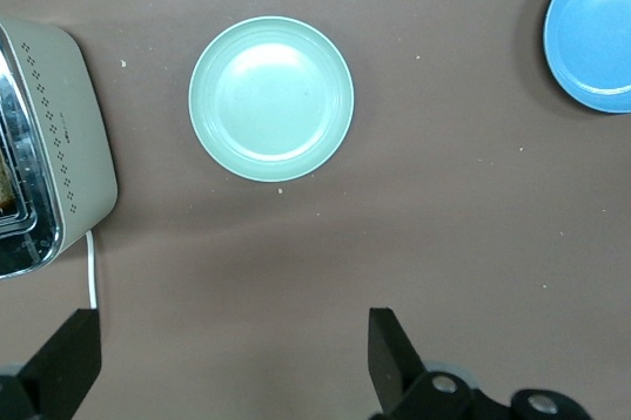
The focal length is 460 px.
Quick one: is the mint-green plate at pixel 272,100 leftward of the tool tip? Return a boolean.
false
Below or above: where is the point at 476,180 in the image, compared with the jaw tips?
In the image, the point at 476,180 is above the jaw tips.
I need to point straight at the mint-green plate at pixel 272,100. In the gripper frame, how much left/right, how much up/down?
Go 1.9 cm right and 8.3 cm up.
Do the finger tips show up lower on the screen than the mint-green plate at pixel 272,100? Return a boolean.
True.
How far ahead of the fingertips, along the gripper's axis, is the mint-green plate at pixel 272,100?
40.7 cm along the approach axis.
